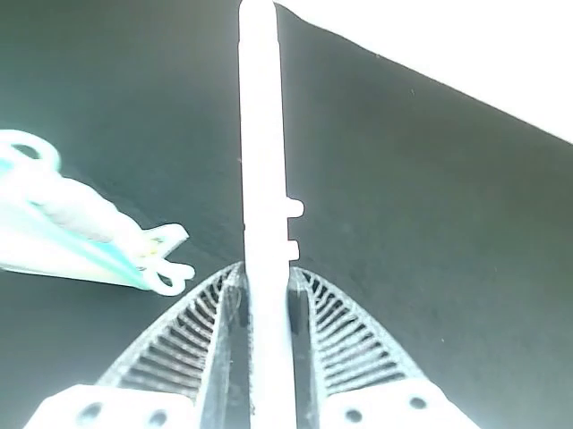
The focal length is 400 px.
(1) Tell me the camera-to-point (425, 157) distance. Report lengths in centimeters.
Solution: 41.4 centimetres
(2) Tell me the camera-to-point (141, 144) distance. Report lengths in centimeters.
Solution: 38.6 centimetres
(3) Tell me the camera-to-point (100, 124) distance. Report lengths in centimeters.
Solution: 38.8 centimetres
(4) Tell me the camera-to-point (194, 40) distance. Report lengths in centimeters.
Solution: 46.8 centimetres
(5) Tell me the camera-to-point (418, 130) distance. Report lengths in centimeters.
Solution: 43.2 centimetres
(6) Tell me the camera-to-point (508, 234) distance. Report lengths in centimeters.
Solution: 37.4 centimetres
